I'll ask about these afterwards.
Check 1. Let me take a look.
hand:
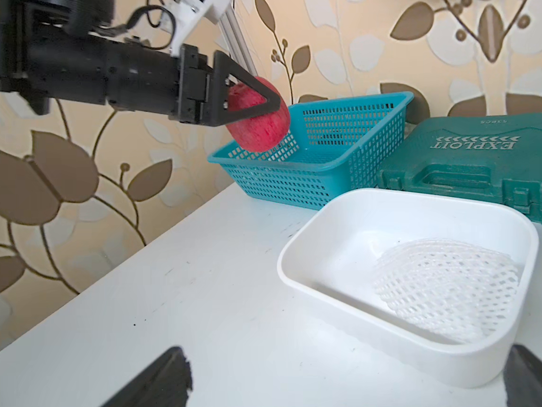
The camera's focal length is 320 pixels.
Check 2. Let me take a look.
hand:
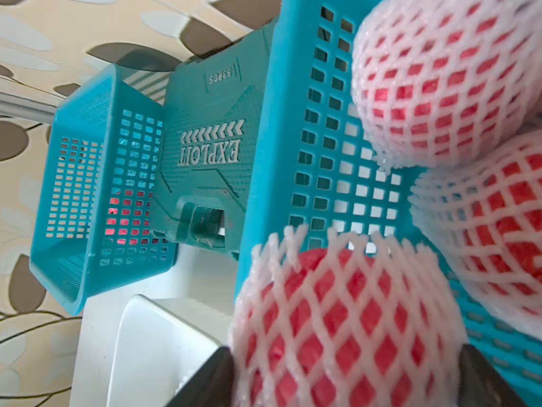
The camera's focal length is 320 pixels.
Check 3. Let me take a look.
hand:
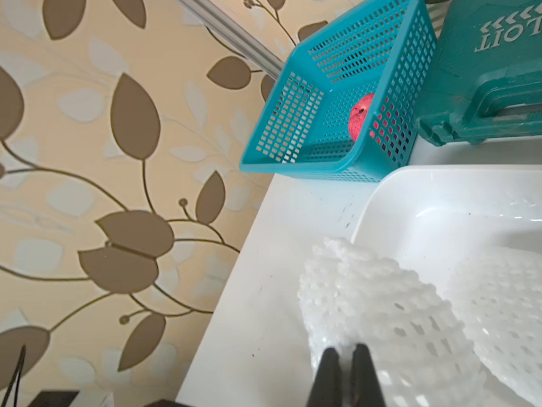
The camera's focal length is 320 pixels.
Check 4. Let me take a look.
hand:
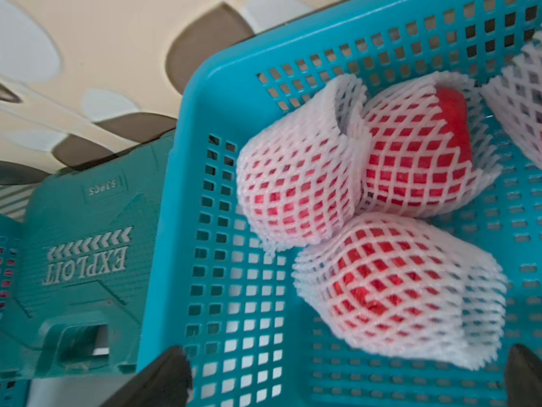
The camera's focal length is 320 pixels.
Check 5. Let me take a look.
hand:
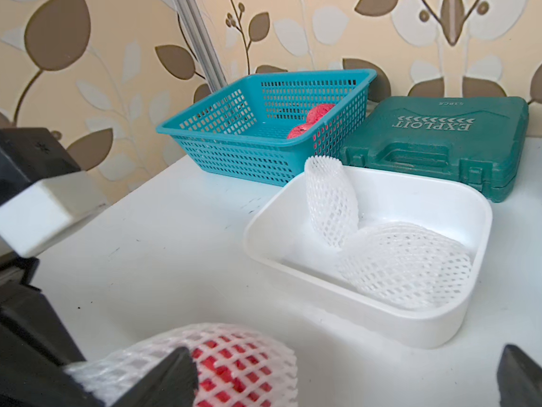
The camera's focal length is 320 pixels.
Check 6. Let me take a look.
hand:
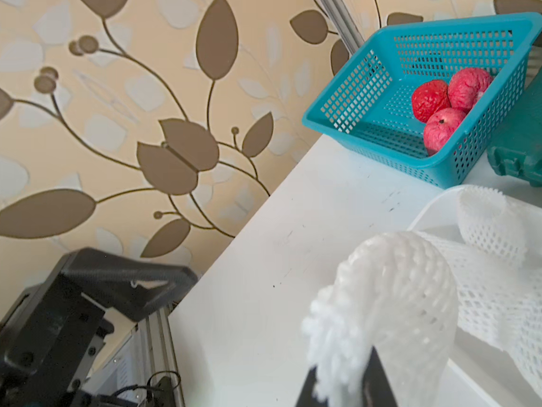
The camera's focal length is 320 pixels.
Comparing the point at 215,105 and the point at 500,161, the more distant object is the point at 215,105.
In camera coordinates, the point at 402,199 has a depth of 46 cm.
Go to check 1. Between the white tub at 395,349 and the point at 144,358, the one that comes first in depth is the white tub at 395,349.
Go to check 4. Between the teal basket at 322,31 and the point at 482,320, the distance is 17 cm.
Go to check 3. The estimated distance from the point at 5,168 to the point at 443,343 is 72 cm.
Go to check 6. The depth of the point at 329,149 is 69 cm.
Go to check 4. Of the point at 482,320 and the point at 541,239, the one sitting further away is the point at 541,239.
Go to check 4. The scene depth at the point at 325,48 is 19 cm.
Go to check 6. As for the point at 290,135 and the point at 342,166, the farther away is the point at 290,135.
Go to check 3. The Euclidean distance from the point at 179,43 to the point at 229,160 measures 25 cm.
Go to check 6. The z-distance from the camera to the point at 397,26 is 56 cm.
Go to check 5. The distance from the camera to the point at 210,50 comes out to 83 cm.
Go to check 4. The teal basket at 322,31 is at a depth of 18 cm.
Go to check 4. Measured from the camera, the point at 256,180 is 18 cm away.
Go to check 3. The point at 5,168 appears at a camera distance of 63 cm.
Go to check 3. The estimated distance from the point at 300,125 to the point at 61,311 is 54 cm.
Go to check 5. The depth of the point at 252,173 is 56 cm.
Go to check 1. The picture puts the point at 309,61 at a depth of 70 cm.
